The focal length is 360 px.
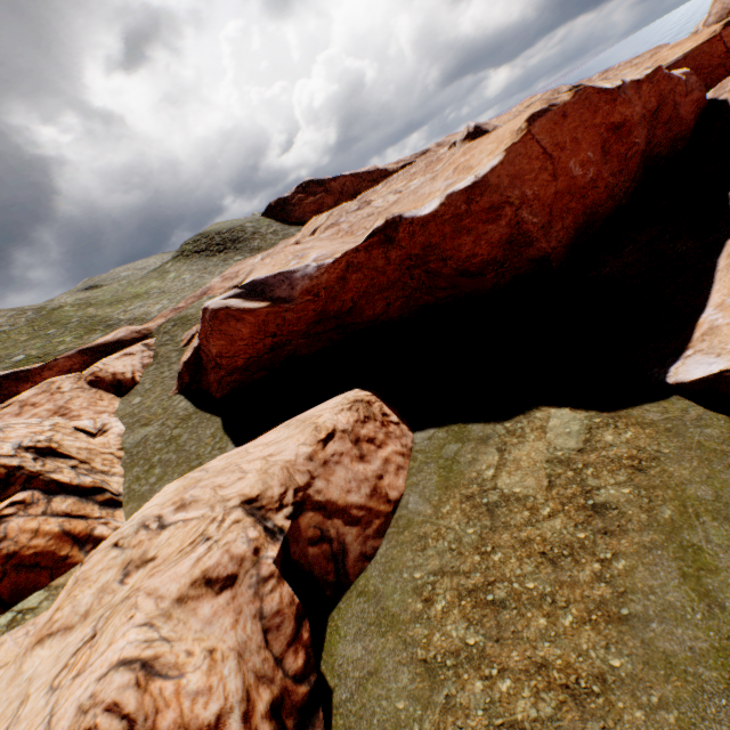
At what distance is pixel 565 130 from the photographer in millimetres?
19031

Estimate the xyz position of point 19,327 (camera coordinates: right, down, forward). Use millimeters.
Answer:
(-43868, -4713, 46406)

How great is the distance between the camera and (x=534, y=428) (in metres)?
14.0

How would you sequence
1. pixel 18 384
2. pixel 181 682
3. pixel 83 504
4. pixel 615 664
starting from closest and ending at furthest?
pixel 181 682 < pixel 615 664 < pixel 83 504 < pixel 18 384

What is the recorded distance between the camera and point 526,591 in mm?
9711

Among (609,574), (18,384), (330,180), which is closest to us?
(609,574)

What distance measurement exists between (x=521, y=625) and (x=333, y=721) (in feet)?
16.3

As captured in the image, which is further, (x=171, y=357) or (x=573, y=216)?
(x=171, y=357)

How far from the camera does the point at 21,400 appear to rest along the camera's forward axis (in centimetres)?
2427

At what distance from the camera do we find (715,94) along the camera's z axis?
88.2ft

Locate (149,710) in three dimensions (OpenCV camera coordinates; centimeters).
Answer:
(-409, 657, 695)

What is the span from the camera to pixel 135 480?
729 inches

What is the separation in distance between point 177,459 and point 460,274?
18.6 metres

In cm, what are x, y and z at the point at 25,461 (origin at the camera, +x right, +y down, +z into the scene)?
(-1498, 425, 1611)

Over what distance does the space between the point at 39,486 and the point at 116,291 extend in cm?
4782

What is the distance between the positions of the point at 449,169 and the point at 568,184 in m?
6.73

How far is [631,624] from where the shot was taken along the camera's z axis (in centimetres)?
855

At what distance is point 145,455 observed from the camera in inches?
789

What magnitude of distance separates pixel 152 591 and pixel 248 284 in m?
15.5

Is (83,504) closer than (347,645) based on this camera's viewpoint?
No

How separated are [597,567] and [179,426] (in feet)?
67.8

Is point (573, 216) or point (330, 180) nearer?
point (573, 216)

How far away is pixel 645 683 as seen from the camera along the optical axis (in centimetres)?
770
